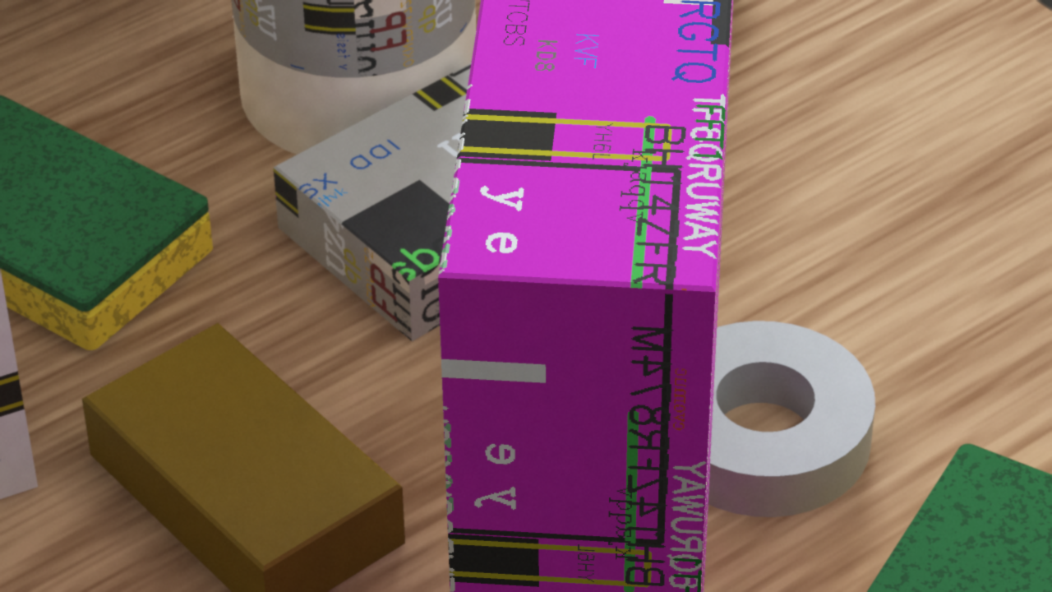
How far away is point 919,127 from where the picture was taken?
1101 millimetres

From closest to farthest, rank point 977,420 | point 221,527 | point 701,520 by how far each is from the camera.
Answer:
point 701,520 → point 221,527 → point 977,420

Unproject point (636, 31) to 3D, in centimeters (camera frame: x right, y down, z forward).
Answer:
(2.4, -5.8, 65.9)

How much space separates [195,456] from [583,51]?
12.93 inches

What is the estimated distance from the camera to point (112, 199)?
1.038m

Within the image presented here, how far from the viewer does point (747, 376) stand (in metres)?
0.989

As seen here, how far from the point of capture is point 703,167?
62.6cm

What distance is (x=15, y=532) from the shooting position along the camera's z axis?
37.77 inches

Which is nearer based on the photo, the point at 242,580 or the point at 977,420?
the point at 242,580

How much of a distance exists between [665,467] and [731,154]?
1.526 ft

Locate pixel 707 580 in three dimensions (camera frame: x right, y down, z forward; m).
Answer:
(0.057, 0.089, 0.942)

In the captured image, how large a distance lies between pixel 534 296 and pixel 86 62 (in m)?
0.559

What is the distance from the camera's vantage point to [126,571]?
0.947 meters

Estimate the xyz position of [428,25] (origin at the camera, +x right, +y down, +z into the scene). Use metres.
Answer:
(-0.034, -0.095, 1.058)

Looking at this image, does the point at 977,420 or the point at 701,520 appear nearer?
the point at 701,520

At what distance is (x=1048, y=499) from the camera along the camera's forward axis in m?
0.934

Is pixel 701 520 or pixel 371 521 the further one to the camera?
pixel 371 521

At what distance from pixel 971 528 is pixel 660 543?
29.4 cm

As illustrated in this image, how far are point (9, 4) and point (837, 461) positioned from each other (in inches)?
15.57

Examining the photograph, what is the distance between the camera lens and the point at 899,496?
968 millimetres

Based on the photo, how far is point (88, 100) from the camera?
1.116 metres

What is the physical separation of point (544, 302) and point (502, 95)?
0.059m

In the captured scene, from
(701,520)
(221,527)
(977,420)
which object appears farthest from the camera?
(977,420)
